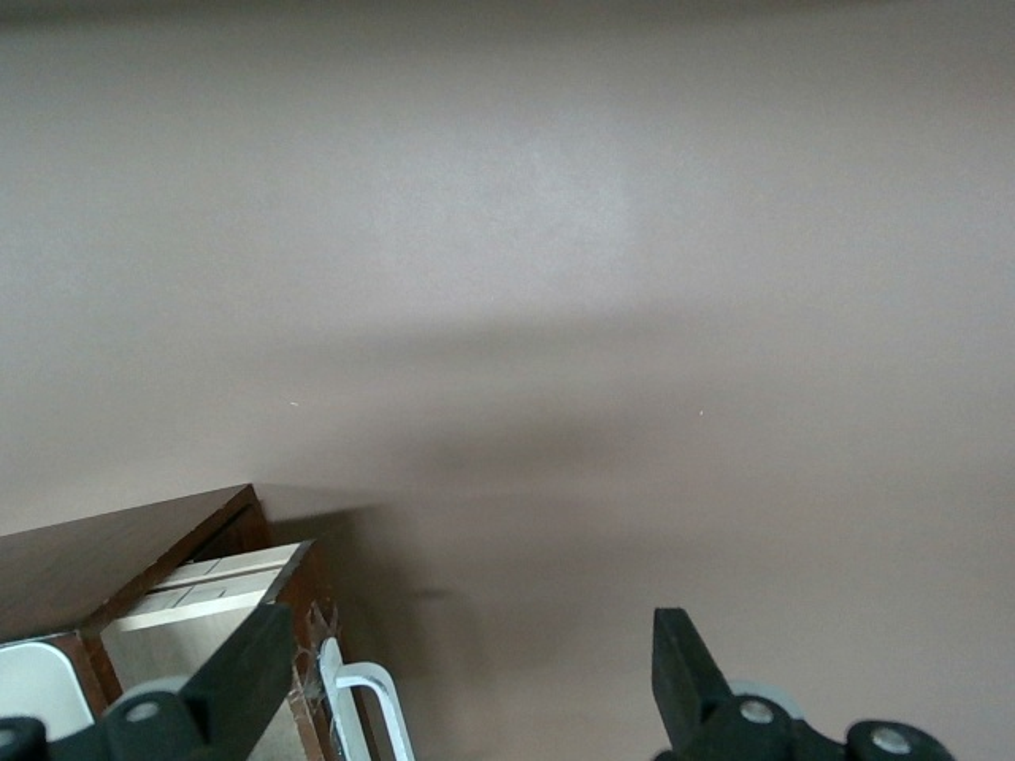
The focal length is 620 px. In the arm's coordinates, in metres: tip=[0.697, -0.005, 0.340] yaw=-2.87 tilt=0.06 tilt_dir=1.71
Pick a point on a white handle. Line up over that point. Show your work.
White handle: at (340, 677)
Where the gripper would land: (498, 358)
Error right in the picture ~ -0.095 m
Error up in the picture ~ -0.167 m
Picture right, in the arm's axes = (cos(yaw), sin(yaw)) = (cos(-2.87), sin(-2.87)) = (-0.963, -0.268)
Picture up, in the arm's axes = (-sin(yaw), cos(yaw)) = (0.268, -0.963)
Move = error right * picture right + error up * picture up = -0.095 * (-0.963, -0.268) + (-0.167) * (0.268, -0.963) = (0.047, 0.186) m
Goal = tip + move = (0.697, -0.005) + (0.047, 0.186) = (0.744, 0.181) m
Length of the move = sqrt(0.047**2 + 0.186**2) = 0.192 m
Lined up to begin with (within 0.02 m)? 0.192 >= 0.02, so no
